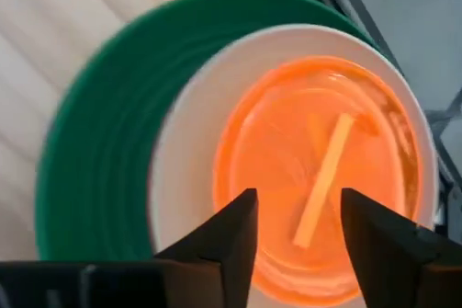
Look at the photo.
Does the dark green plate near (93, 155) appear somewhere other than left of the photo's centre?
no
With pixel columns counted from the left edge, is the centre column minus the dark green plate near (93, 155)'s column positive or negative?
positive
